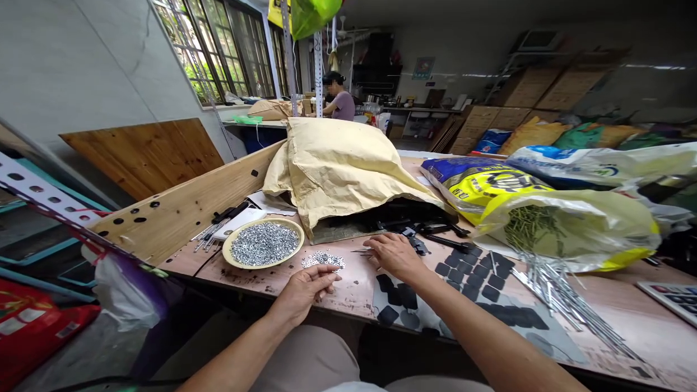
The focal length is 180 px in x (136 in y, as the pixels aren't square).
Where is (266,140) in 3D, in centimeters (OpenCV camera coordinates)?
(-83.1, -74.9, 171.7)

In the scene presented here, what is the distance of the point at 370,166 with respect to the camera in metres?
0.591

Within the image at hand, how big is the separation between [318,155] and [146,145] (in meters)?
0.970

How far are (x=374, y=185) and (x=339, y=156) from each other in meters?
0.195

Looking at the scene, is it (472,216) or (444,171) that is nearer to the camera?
(472,216)

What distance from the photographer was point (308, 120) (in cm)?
68.1

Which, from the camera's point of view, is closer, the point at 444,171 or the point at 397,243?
the point at 397,243

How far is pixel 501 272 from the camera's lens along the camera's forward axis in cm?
43.8

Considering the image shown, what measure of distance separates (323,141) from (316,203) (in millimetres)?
281

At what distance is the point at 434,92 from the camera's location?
9.927ft

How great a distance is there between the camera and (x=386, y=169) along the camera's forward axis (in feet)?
1.950

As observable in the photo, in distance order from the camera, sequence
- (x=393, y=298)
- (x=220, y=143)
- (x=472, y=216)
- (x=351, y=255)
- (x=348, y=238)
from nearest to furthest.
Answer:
1. (x=393, y=298)
2. (x=351, y=255)
3. (x=348, y=238)
4. (x=472, y=216)
5. (x=220, y=143)

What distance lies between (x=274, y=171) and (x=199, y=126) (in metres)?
0.991

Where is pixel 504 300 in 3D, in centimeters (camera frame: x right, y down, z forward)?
(31.1, 27.7, 37.8)

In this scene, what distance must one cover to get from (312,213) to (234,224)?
8.76 inches

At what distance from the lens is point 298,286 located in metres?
0.283

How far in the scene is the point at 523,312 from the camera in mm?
364

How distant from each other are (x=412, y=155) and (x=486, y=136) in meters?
1.659

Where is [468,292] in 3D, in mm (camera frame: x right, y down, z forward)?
(247, 267, 386)

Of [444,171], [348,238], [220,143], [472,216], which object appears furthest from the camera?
[220,143]

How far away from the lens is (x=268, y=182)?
568 mm

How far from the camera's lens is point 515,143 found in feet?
6.164

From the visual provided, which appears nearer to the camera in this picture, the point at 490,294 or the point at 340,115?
the point at 490,294
